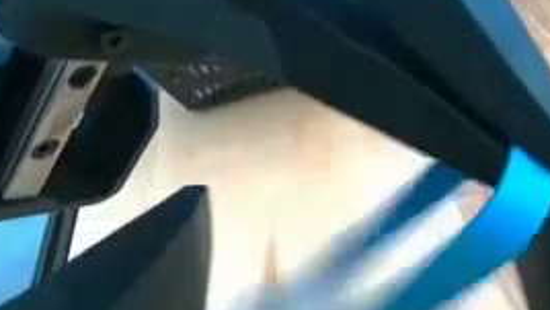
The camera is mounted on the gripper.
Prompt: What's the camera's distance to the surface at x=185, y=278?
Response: about 3.5 inches

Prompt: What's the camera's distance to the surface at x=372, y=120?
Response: about 3.5 inches

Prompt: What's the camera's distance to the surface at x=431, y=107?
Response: about 3.3 inches

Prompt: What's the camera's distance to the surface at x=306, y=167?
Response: about 14.1 inches

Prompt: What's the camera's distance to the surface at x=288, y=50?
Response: about 3.7 inches

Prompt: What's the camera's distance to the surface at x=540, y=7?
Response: about 14.4 inches

